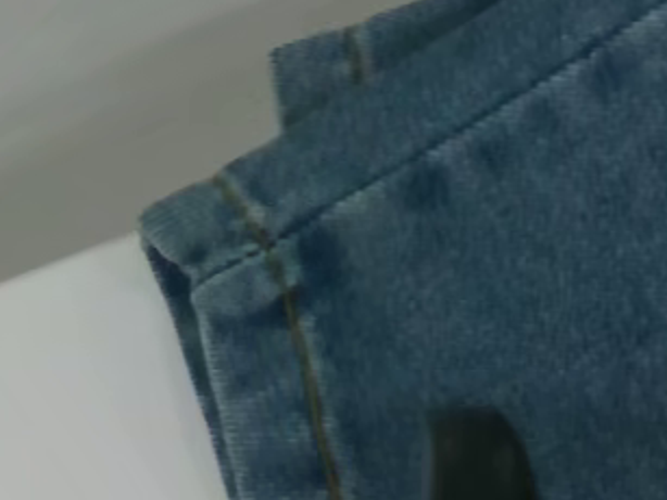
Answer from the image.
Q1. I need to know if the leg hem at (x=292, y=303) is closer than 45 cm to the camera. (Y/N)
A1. Y

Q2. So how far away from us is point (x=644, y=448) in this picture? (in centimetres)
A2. Around 22.1 cm

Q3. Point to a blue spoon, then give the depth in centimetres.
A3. I don't see a blue spoon.

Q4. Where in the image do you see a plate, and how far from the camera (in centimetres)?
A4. I can't find the plate in this picture.

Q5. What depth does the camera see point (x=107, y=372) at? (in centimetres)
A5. Around 24.9 cm

